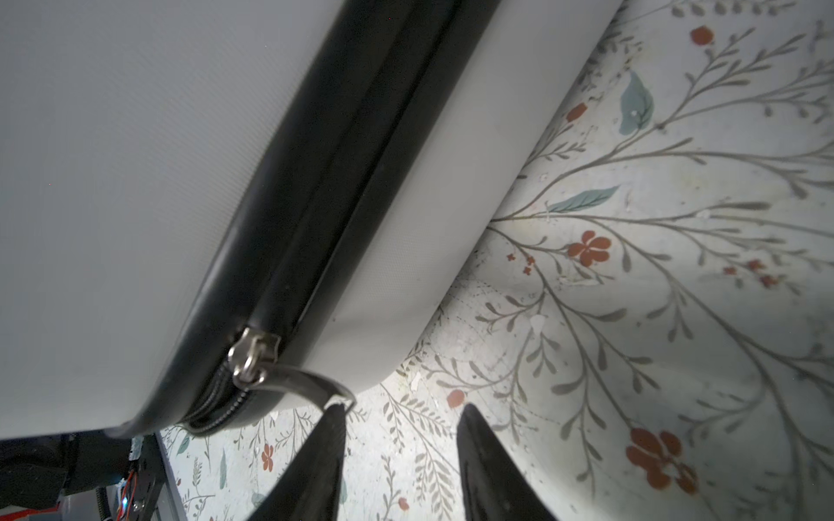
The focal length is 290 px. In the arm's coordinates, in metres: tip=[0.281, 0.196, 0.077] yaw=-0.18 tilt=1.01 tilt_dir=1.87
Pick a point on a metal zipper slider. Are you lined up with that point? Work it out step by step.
Metal zipper slider: at (250, 356)
Where the gripper would land if it went straight down: (479, 406)
Gap right in the picture ≈ -0.013 m
Gap up in the picture ≈ 0.018 m
Picture right, in the arm's axes = (cos(yaw), sin(yaw)) = (cos(-0.18), sin(-0.18)) = (0.984, -0.179)
Picture up, in the arm's axes = (-sin(yaw), cos(yaw)) = (0.179, 0.984)
Move = gap right * picture right + gap up * picture up = -0.013 * (0.984, -0.179) + 0.018 * (0.179, 0.984) = (-0.010, 0.020) m
Target = tip + move = (0.281, 0.196) + (-0.010, 0.020) = (0.271, 0.216) m
Length of the move = sqrt((-0.010)^2 + 0.020^2) = 0.022 m
Lined up (within 0.02 m)? 0.022 >= 0.02, so no
